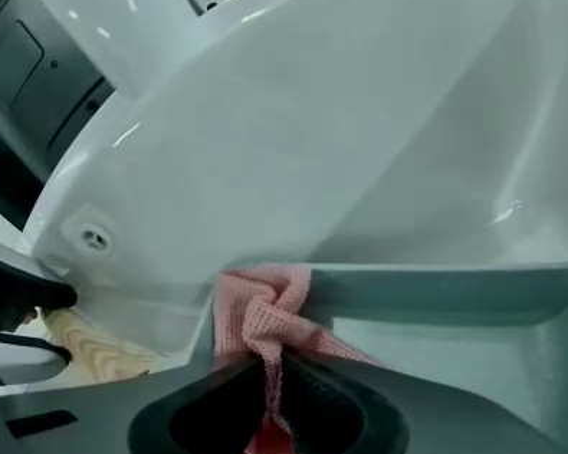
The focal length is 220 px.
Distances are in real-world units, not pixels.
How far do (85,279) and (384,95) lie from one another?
0.738 ft

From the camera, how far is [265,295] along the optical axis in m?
0.110

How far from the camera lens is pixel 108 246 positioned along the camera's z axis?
11.4cm

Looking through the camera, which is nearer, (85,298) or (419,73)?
(419,73)

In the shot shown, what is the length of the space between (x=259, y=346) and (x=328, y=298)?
0.045 m

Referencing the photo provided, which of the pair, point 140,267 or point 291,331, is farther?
point 140,267

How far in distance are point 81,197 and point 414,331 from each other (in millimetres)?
193

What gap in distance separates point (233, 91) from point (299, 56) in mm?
27

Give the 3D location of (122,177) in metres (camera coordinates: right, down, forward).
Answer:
(-0.078, -0.025, 0.090)

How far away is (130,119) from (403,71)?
4.41 inches

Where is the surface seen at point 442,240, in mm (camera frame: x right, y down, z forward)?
(94, 7, 114)

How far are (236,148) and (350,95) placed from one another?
0.165ft

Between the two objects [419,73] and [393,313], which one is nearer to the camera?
[419,73]

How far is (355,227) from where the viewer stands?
11.5 centimetres

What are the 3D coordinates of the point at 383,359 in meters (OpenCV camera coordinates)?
(0.051, 0.067, 0.094)

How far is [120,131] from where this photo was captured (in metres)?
0.077

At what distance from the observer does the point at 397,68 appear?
0.231 feet

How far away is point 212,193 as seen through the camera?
10.0 cm

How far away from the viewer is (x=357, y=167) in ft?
0.315

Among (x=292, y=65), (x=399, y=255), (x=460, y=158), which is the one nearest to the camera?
(x=292, y=65)

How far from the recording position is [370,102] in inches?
3.11

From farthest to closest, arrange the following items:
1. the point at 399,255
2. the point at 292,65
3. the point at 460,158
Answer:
the point at 399,255 → the point at 460,158 → the point at 292,65

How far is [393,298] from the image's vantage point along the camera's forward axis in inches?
3.86
